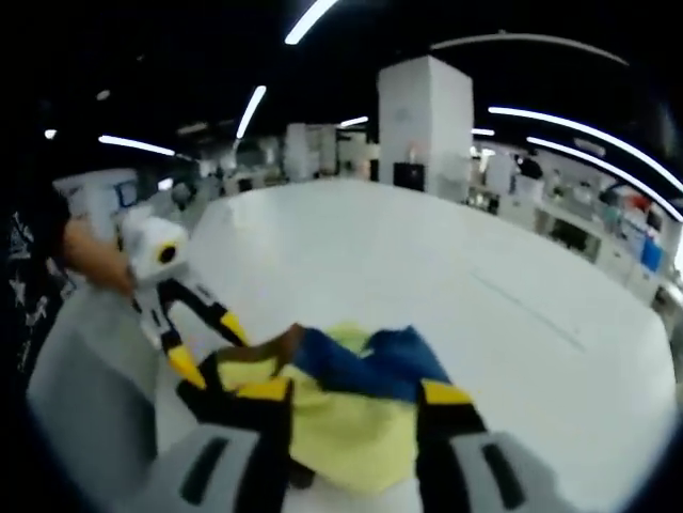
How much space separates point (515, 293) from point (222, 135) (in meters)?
6.189

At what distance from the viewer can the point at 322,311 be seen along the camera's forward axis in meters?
0.330

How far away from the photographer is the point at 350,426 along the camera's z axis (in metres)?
0.130

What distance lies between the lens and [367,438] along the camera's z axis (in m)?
0.121

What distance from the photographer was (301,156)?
17.343 feet

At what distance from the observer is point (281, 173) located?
5.244 meters

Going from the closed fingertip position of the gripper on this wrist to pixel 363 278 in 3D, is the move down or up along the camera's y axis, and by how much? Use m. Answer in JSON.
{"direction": "up", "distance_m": 0.054}

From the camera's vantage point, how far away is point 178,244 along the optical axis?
0.619ft

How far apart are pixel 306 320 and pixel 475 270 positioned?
14.19 inches

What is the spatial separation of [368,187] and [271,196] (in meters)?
0.611

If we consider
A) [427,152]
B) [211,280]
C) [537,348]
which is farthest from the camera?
[427,152]

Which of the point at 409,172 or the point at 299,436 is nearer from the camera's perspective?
the point at 299,436

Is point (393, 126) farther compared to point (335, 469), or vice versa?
point (393, 126)

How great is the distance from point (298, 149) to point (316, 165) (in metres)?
0.698

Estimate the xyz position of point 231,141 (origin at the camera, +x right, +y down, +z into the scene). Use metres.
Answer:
(-2.974, -3.398, 4.247)

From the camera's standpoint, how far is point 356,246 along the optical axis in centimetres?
53.5

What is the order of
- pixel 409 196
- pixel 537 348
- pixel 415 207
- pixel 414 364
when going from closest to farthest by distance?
pixel 414 364
pixel 537 348
pixel 415 207
pixel 409 196

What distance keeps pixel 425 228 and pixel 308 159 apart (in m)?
5.808

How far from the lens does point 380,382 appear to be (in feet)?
0.512

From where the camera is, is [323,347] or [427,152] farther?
[427,152]

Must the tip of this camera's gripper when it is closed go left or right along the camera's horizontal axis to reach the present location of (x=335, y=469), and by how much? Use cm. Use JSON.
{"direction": "left", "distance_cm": 2.1}

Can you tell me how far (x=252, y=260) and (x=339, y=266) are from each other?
0.678 feet

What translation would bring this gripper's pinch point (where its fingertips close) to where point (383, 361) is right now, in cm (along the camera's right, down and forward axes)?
(1.6, 1.2, 4.3)

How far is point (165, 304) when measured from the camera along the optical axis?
0.195m

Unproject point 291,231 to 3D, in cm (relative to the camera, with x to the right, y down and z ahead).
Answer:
(-17.2, -13.7, 63.6)

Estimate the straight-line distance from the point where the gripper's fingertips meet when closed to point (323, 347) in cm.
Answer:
5.9

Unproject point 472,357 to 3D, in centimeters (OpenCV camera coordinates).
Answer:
(15.4, 10.1, 24.1)
